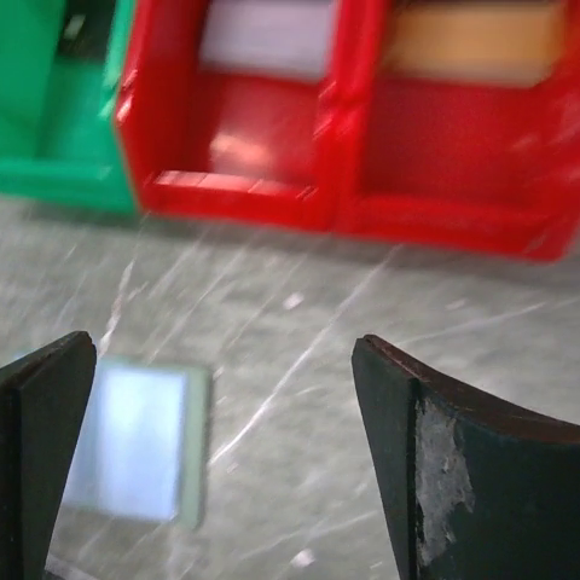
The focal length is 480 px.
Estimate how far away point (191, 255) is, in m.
0.325
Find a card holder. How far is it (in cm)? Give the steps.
Pixel: (135, 441)
Edge pixels: (131, 518), (153, 366)
Size in the image = √((153 − 131)² + (518 − 366)²) = 154 px
Real size ≈ 9.9 cm
Depth = focal length × real size ÷ size in the image = 480 × 9.9 ÷ 154 = 30.9 cm
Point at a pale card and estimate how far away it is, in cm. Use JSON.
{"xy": [268, 36], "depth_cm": 30.1}
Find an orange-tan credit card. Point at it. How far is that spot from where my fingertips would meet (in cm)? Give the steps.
Where the fingertips would meet: pixel (231, 340), depth ≈ 14.9 cm
Orange-tan credit card: pixel (474, 42), depth ≈ 28.2 cm
Forward = object depth − fingertip depth = 28.2 − 14.9 = 13.3 cm
Right of the fingertips ≈ 14.3 cm
Down from the fingertips ≈ -16.3 cm
Distance = √(forward² + right² + down²) = √(13.3² + 14.3² + (-16.3)²) = 25.4 cm
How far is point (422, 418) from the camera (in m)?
0.095
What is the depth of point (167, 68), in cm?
28.5
